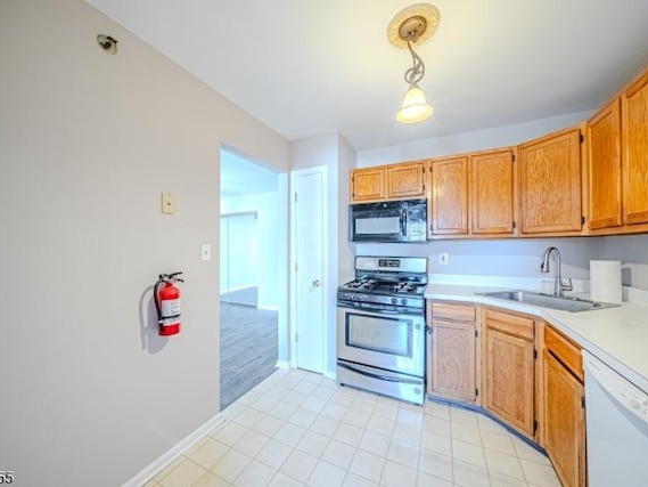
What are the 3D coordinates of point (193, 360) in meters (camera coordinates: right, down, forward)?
(-0.90, 0.81, 1.70)

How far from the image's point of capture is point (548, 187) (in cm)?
198

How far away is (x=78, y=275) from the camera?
1.13 m

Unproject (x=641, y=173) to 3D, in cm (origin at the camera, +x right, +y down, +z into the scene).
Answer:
(158, -35, 130)

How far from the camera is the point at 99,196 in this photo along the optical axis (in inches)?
47.6

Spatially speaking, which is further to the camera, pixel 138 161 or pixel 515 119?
pixel 515 119

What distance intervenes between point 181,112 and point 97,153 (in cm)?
61

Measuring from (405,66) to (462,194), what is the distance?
4.09ft

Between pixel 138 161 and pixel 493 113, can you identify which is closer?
pixel 138 161

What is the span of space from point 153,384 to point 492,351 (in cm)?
233

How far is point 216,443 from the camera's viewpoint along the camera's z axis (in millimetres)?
1681

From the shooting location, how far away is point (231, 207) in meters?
5.69

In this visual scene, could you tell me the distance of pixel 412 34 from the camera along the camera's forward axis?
1.35m

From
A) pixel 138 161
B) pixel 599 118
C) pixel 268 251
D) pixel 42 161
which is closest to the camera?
pixel 42 161

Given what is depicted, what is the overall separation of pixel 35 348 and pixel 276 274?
13.4 ft

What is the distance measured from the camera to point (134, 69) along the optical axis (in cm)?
135

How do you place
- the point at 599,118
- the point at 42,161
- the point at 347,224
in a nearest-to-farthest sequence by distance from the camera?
the point at 42,161, the point at 599,118, the point at 347,224

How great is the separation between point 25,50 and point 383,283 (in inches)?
108

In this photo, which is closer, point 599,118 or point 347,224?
point 599,118

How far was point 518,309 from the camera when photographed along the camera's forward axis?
1778 millimetres

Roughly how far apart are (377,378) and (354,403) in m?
0.28

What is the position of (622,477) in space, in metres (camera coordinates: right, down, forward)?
(1.04, 0.82, 0.91)

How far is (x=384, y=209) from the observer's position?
2.59 meters
